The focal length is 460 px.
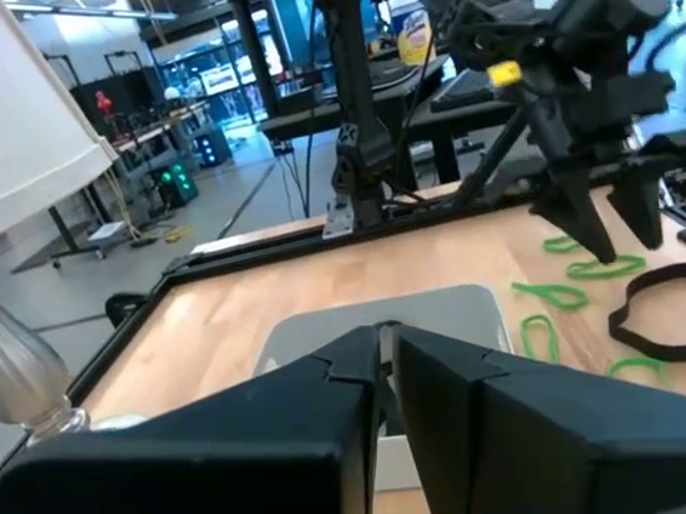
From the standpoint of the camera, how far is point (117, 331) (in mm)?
660

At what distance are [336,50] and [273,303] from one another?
1.152ft

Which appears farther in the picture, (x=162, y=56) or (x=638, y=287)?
(x=162, y=56)

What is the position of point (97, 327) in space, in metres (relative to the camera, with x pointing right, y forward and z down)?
(-1.494, 2.781, 0.432)

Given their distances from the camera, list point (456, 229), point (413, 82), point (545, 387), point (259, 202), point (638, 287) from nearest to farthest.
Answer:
1. point (545, 387)
2. point (638, 287)
3. point (456, 229)
4. point (413, 82)
5. point (259, 202)

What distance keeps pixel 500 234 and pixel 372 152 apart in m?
0.22

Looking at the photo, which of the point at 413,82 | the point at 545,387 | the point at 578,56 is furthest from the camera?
the point at 413,82

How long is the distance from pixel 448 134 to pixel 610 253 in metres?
0.84

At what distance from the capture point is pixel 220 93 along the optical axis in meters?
4.70

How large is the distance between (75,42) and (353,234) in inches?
190.44

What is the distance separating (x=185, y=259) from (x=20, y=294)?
3.73 metres

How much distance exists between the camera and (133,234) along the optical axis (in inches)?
156.07

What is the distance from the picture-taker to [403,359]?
9.3cm

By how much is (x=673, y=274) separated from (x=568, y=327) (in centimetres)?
12.4

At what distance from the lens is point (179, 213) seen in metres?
4.31

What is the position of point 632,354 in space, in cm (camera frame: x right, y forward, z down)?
(23.9, 38.2, 8.1)

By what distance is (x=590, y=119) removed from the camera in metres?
0.37

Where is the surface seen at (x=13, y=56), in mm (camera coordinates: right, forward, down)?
(-192, 266, -117)

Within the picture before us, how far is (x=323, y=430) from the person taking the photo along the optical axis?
0.154 ft

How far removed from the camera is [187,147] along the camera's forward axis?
4.77m

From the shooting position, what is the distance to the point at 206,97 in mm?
4714

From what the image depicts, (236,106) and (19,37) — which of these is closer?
(19,37)

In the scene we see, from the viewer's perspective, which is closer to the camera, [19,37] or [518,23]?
[19,37]
